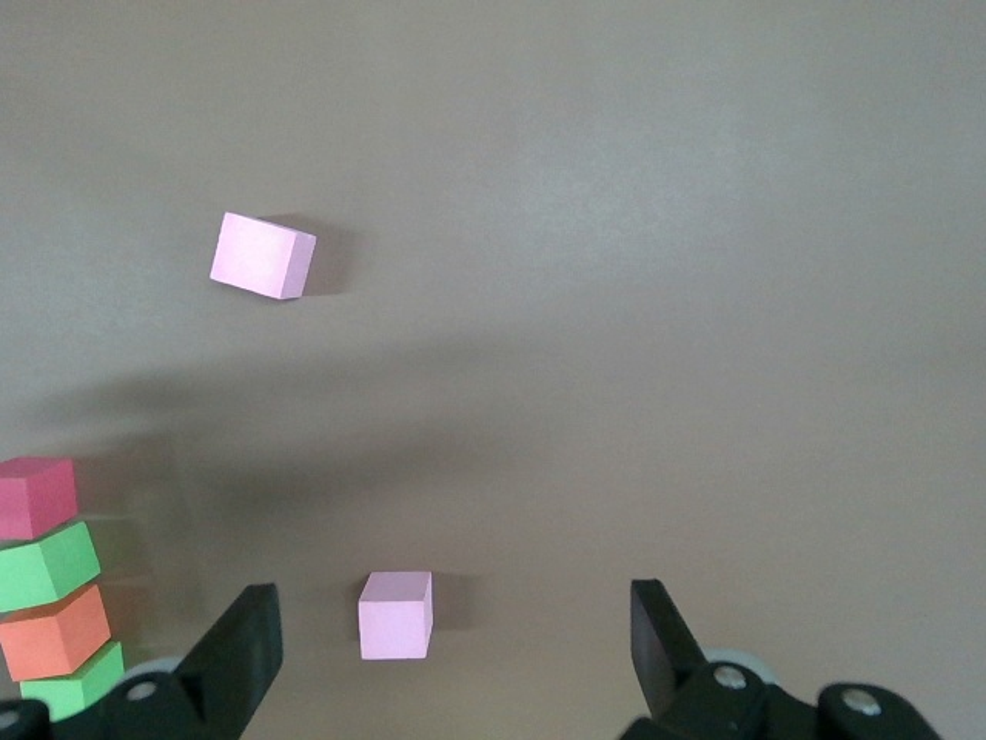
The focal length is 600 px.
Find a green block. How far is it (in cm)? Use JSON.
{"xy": [48, 563], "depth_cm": 55.7}
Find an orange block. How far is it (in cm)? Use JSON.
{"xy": [56, 628], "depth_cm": 56.1}
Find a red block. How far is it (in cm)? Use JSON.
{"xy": [34, 498], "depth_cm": 54.8}
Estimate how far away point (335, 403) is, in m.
0.59
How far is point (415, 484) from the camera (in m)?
0.60
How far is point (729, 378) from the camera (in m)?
0.58
